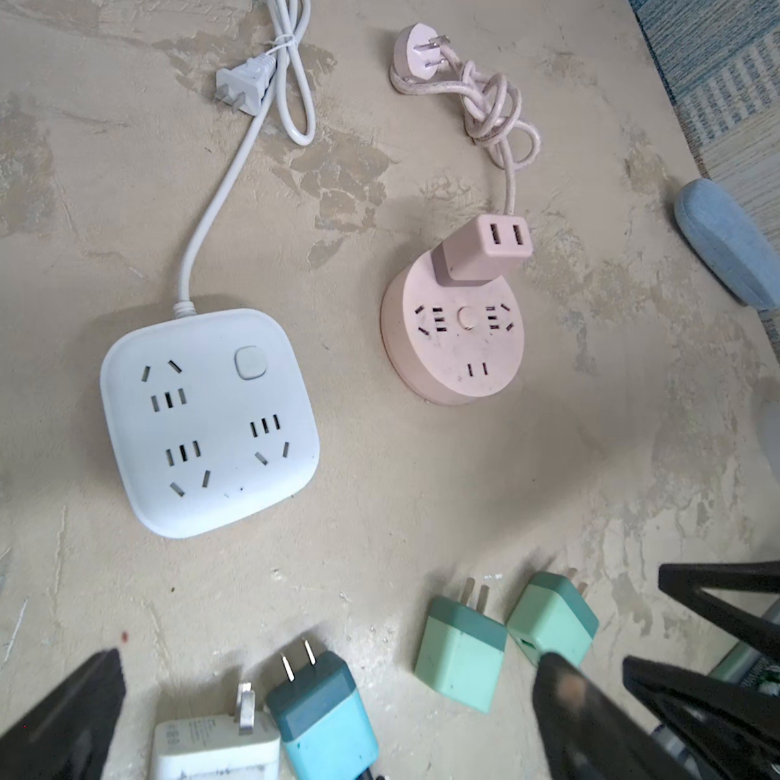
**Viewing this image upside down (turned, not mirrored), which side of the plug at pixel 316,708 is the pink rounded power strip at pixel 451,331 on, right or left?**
left

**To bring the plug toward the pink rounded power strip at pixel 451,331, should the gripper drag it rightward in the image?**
yes

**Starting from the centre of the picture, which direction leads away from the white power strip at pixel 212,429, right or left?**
right

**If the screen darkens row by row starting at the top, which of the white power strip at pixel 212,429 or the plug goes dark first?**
the white power strip

